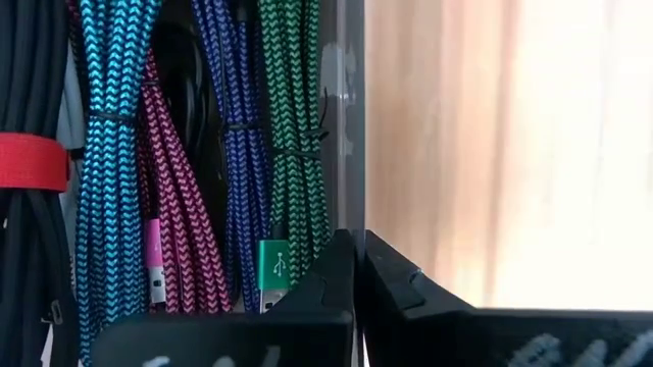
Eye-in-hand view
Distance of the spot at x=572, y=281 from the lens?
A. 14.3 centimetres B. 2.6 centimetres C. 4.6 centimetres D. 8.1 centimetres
A.
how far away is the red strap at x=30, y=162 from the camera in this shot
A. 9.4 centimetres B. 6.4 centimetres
A.
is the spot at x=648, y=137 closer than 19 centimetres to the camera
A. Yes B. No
A.
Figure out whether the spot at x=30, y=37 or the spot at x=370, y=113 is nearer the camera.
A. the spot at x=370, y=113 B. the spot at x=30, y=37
B.
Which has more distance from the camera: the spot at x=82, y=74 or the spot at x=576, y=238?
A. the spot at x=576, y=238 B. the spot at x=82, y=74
A.
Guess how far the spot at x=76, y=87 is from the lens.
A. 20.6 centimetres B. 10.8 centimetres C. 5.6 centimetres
B.
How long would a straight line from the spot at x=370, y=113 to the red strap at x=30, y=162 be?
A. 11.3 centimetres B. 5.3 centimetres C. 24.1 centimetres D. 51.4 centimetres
A.
